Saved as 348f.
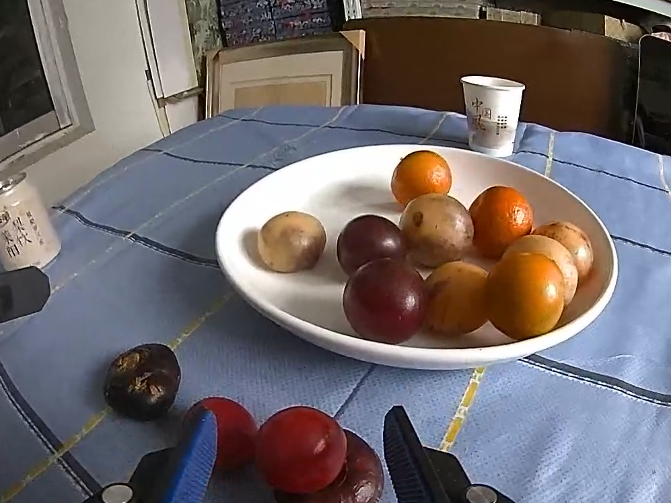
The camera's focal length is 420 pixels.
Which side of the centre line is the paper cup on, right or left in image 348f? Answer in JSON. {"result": "right"}
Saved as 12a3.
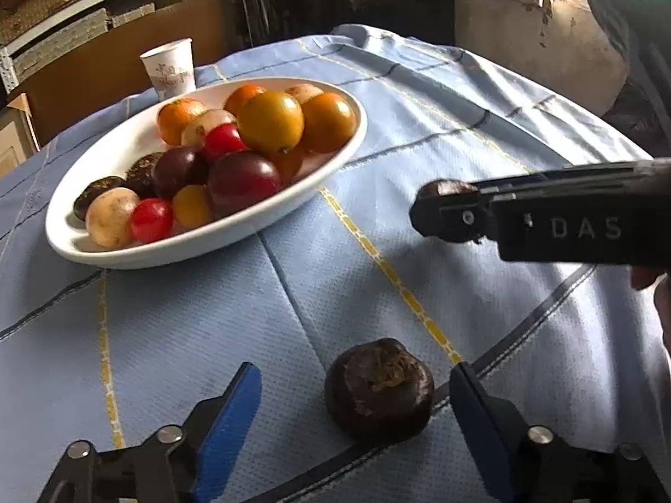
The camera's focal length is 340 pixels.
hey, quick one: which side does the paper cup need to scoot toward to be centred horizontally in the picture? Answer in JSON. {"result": "right"}
